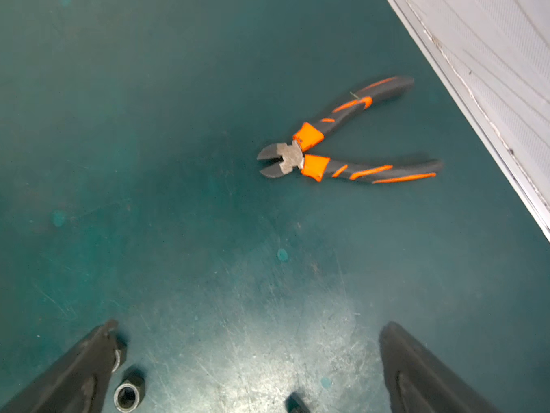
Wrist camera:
How long is a straight line from the fingertips to the dark nut?
=> ~0.203 meters
